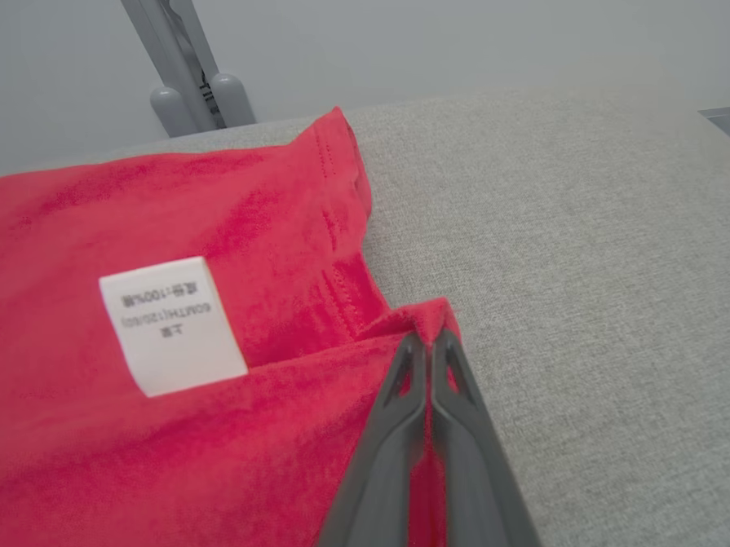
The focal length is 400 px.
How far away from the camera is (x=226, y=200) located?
200 mm

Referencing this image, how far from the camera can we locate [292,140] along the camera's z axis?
0.230m

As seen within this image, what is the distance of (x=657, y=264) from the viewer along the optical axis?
0.528ft

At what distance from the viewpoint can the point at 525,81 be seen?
0.611 metres

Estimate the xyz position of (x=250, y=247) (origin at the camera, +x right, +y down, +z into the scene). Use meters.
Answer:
(-0.047, -0.011, 0.180)

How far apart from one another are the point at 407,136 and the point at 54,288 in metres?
0.179

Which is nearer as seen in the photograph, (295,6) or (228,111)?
(295,6)

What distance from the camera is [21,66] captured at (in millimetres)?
509

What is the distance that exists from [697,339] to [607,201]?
0.261 feet

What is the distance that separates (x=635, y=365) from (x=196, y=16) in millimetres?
575

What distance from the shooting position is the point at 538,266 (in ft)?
0.538

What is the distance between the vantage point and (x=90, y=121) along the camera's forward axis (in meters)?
0.572

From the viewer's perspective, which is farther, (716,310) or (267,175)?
(267,175)

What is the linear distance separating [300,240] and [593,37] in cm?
63.1

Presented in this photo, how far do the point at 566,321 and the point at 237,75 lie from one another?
55.3 cm

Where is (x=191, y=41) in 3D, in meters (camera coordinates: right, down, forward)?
(-0.203, -0.275, 0.527)

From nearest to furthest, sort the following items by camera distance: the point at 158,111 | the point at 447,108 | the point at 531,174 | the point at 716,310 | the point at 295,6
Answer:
the point at 716,310, the point at 531,174, the point at 447,108, the point at 295,6, the point at 158,111

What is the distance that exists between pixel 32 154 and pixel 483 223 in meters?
0.644

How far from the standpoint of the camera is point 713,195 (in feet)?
0.615

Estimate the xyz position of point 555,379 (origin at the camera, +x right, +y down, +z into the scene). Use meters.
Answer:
(0.067, 0.037, 0.132)

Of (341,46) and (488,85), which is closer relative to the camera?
(341,46)

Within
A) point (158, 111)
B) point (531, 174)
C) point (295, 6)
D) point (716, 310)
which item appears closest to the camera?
point (716, 310)

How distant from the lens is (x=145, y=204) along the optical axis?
20.8 cm
